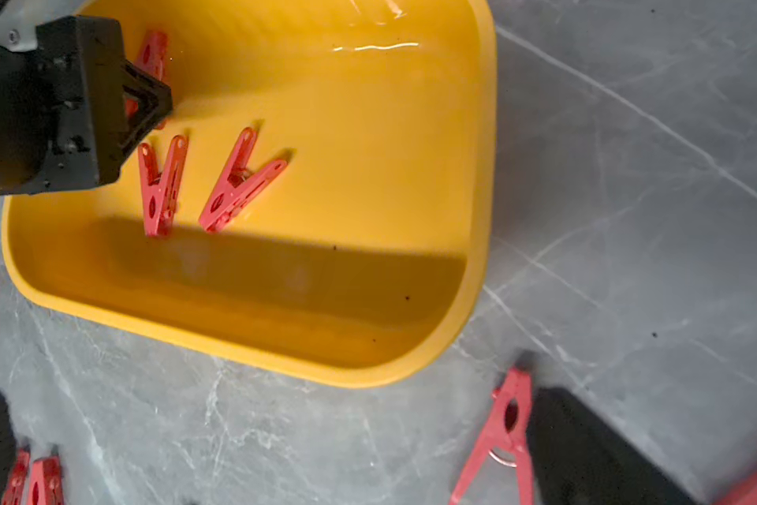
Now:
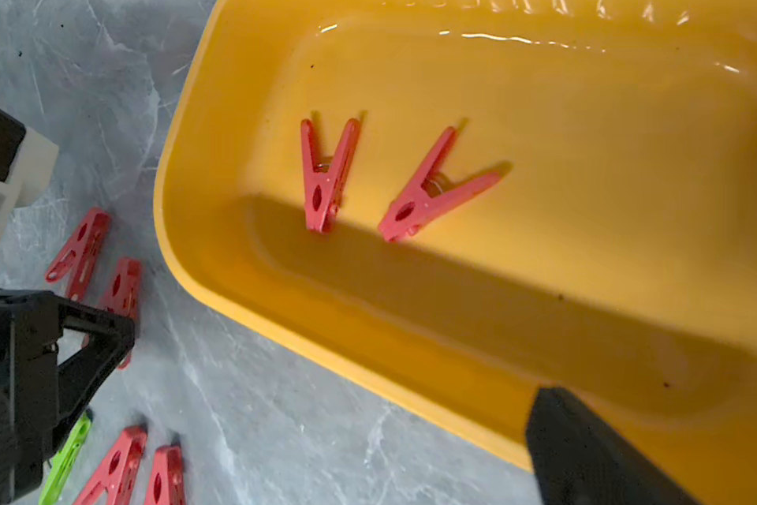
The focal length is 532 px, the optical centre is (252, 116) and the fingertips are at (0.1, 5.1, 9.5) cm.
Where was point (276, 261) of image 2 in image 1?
[126, 270]
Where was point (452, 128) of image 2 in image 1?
[250, 129]
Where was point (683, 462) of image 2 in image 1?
[419, 349]
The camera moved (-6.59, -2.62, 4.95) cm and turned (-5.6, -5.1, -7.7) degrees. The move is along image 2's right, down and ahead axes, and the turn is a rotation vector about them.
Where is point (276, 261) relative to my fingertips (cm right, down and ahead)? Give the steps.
Match in image 1: (126, 270)
Lens distortion: small
Without the rotation = (126, 270) rotated by (5.6, 5.1, 7.7) degrees = (162, 199)
Disparity in x = 162 - 276 = -114 px
Pixels from centre = 162 - 252 = -90 px
Depth = (focal length * move right - pixels from centre * move ahead) / disparity = (532 * (-6.59) - (-90) * 4.95) / (-114) = (-3505.88 - (-445.5)) / (-114) = -3060.38 / (-114) = 26.8 cm
Right of the camera ~ 1.2 cm
Down from the camera ~ 6.8 cm
From the fingertips = (right, down, depth) - fingertips = (1.2, 6.8, 26.8) - (0.1, 5.1, 9.5) = (1.1, 1.7, 17.3) cm
Between the fingers? no
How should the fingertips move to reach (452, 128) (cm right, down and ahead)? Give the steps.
Match in image 1: (250, 129)
Lens distortion: small
Without the rotation = (250, 129) rotated by (5.6, 5.1, 7.7) degrees = (299, 80)
Disparity in x = 299 - 452 = -153 px
Pixels from centre = 299 - 252 = 47 px
Depth = (focal length * move right - pixels from centre * move ahead) / disparity = (532 * (-6.59) - 47 * 4.95) / (-153) = (-3505.88 - 232.65) / (-153) = -3738.53 / (-153) = 24.4 cm
Right of the camera = (x - centre x) * depth / focal length = (452 - 252) * 24.4 / 532 = 9.2 cm
Down from the camera = (y - centre y) * depth / focal length = (128 - 116) * 24.4 / 532 = 0.6 cm
From the fingertips = (right, down, depth) - fingertips = (9.2, 0.6, 24.4) - (0.1, 5.1, 9.5) = (9.1, -4.5, 14.9) cm
Between the fingers? no
